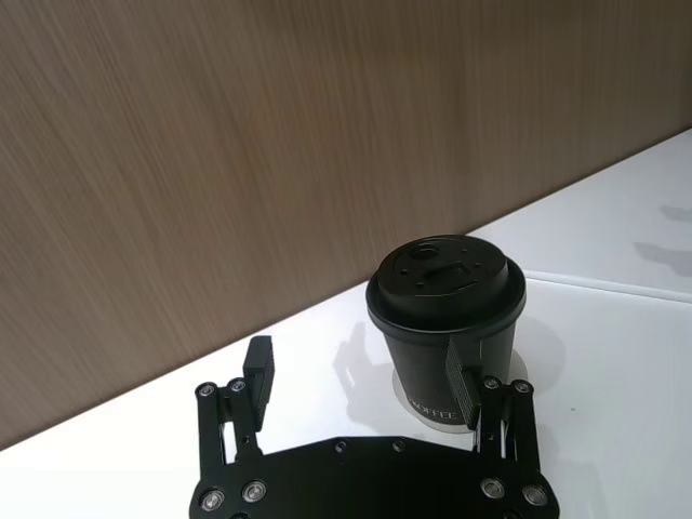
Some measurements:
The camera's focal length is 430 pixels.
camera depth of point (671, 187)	477mm
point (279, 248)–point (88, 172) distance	158mm
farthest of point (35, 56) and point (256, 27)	point (256, 27)
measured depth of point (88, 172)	294mm
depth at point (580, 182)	528mm
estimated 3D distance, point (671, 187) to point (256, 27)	474mm
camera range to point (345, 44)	340mm
